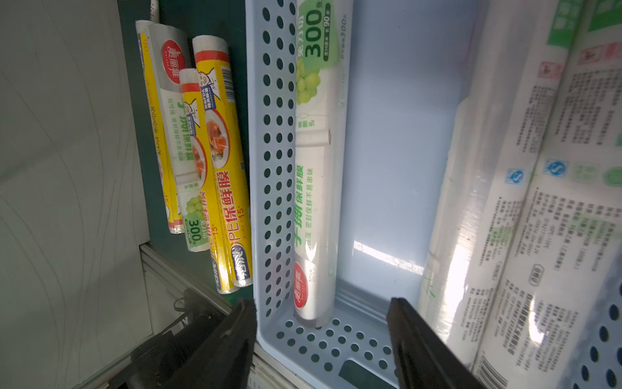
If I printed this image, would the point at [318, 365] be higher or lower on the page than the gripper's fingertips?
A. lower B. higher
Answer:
A
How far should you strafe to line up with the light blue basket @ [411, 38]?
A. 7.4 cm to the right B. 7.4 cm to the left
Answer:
A
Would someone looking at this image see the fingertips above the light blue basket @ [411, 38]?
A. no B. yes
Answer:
A
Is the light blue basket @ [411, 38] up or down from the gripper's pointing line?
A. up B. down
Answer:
A
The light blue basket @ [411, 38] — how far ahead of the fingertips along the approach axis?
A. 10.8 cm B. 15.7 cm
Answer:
B
